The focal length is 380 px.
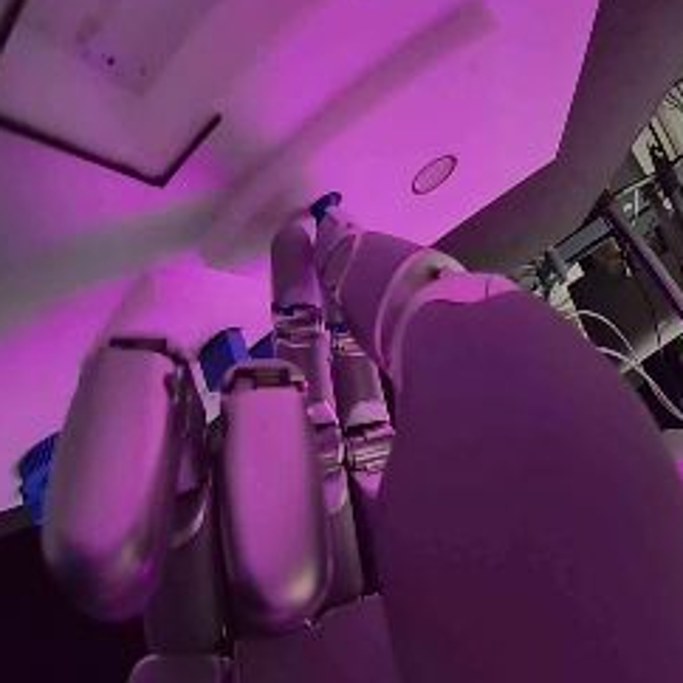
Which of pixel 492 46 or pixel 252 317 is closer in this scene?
pixel 492 46

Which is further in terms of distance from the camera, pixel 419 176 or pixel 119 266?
pixel 419 176

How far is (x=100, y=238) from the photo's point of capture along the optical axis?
0.099 metres

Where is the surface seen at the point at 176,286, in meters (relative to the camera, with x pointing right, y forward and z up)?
(-0.062, 0.137, 0.017)

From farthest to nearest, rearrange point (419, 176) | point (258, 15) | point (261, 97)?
point (419, 176)
point (261, 97)
point (258, 15)

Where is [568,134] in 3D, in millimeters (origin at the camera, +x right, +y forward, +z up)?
(143, 204, 113)

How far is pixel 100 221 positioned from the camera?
94 millimetres

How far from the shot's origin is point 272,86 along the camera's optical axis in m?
0.087

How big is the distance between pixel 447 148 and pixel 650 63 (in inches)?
6.24

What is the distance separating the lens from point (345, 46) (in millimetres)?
87

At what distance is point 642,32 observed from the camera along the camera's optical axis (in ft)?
0.416

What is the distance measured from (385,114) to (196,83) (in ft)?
0.216

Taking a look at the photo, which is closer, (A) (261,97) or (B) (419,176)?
(A) (261,97)

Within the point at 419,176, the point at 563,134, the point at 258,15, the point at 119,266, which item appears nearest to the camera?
the point at 258,15

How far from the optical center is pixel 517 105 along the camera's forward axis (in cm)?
14.6

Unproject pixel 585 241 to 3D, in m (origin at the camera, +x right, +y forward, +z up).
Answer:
(0.883, 1.183, 0.314)

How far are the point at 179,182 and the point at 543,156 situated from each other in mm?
217

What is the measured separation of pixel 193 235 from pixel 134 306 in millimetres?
34

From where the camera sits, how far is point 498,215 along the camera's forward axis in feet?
0.955

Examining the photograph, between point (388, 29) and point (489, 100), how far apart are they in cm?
6.5

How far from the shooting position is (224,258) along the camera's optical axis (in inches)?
5.43

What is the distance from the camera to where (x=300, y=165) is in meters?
0.113

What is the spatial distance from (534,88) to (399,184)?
71 millimetres
